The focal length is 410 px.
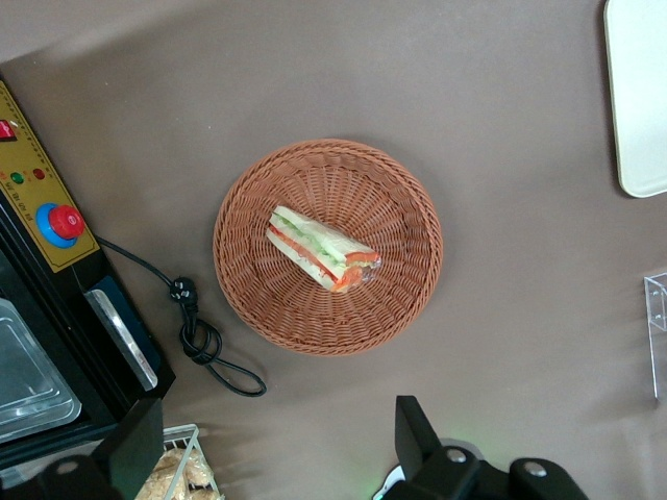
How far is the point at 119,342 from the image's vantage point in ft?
1.579

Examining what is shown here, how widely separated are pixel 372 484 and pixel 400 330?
1.052 feet

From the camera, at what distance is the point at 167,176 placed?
53.5 centimetres

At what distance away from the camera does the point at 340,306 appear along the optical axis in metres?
0.570

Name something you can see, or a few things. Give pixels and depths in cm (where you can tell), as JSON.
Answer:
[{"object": "coiled cable", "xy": [203, 340]}, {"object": "sandwich", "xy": [321, 250], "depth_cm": 49.5}, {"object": "basket", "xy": [401, 199], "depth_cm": 51.7}]

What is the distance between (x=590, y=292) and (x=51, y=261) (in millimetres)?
693

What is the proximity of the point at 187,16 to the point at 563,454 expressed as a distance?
0.848 metres

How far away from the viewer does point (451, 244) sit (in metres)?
0.561

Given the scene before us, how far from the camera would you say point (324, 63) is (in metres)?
0.494

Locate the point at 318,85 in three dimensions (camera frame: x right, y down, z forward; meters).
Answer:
(-0.022, -0.211, 0.501)

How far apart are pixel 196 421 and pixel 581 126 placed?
706 mm

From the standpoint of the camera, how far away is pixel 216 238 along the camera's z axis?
0.517 m

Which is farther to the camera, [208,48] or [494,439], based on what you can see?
[494,439]

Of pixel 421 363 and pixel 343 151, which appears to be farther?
pixel 421 363

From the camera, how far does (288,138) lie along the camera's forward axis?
52.0 centimetres

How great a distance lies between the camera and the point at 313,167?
0.513 m

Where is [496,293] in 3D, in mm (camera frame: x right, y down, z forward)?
(230, 54, 580)

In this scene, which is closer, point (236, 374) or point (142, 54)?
point (142, 54)
